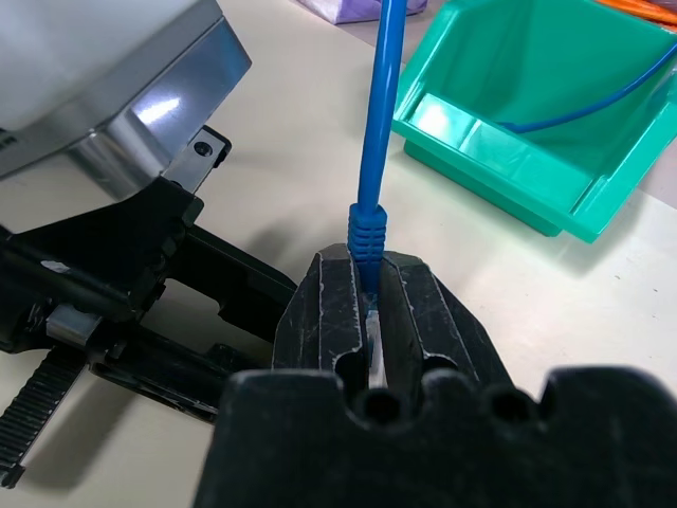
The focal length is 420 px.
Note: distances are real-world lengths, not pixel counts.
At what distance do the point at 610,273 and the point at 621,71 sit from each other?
0.461 ft

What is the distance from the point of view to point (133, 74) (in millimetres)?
63

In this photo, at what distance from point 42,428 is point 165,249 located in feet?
0.177

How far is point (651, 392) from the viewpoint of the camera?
5.5 centimetres

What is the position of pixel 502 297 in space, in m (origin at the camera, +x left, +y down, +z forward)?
(-0.079, 0.020, 0.192)

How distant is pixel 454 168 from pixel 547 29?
135mm

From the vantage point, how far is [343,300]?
7.7 centimetres

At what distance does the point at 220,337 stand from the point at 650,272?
8.59 inches

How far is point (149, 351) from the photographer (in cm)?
12.2

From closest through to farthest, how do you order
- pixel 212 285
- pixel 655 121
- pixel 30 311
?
pixel 30 311, pixel 212 285, pixel 655 121

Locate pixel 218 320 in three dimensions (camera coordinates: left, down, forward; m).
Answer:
(0.044, 0.026, 0.164)

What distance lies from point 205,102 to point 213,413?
0.090 metres

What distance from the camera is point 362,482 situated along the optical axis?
0.048 m

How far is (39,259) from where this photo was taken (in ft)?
0.318

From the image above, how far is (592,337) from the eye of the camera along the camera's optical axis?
0.184 metres

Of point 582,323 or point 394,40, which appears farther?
point 582,323

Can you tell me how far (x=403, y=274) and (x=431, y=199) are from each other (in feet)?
0.493

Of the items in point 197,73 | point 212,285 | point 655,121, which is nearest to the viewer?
point 197,73

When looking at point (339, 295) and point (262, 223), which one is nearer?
point (339, 295)

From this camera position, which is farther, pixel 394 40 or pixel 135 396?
pixel 135 396

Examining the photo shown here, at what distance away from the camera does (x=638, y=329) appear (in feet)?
0.624

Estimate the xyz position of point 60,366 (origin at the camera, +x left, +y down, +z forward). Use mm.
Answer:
(73, 31, 113)

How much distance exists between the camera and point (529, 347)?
17.5cm
